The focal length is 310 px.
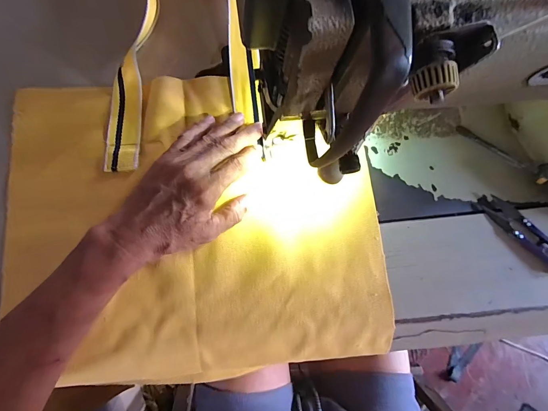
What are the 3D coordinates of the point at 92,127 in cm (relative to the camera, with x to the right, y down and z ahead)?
(-18.7, -8.0, 30.0)

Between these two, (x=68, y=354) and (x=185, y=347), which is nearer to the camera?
(x=68, y=354)

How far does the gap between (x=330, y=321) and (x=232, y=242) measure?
117 mm

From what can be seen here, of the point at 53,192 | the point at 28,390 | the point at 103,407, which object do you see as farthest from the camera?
the point at 103,407

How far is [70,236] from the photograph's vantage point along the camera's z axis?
0.266 meters

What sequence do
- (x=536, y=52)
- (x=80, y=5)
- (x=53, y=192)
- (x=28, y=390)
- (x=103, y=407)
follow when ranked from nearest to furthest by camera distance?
(x=536, y=52) < (x=28, y=390) < (x=53, y=192) < (x=80, y=5) < (x=103, y=407)

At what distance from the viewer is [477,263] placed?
12.88 inches

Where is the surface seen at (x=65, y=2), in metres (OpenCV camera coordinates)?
(-0.219, -0.213, 0.301)

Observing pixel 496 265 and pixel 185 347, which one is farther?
pixel 496 265

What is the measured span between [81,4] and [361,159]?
336 millimetres

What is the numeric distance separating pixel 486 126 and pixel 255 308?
30.9cm

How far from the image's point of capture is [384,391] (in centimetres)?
44.9

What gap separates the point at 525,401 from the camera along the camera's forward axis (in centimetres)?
108.9

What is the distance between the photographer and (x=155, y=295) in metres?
0.285

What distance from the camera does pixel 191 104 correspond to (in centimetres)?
31.8

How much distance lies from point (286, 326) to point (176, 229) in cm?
13.7

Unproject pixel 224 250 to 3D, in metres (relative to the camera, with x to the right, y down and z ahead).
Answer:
(-0.049, 0.043, 0.297)

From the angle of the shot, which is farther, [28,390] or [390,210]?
[390,210]

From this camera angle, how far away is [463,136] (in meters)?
0.345

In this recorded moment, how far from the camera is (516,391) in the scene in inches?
43.05

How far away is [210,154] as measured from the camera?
27.3 cm

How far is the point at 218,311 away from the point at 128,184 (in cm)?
14.7

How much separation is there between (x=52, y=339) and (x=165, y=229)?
0.375 feet
